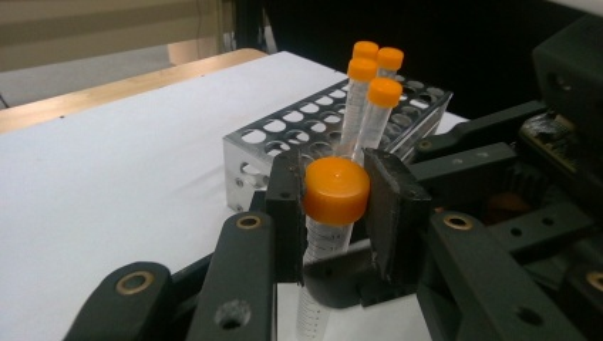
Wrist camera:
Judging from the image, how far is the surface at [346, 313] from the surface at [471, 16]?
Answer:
97 cm.
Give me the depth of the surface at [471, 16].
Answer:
87 cm.
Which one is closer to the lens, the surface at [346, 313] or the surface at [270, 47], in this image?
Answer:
The surface at [346, 313].
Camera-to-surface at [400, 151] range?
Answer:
26 cm.
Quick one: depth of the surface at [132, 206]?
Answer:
26 cm.
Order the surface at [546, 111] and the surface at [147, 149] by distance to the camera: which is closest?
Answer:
The surface at [546, 111].
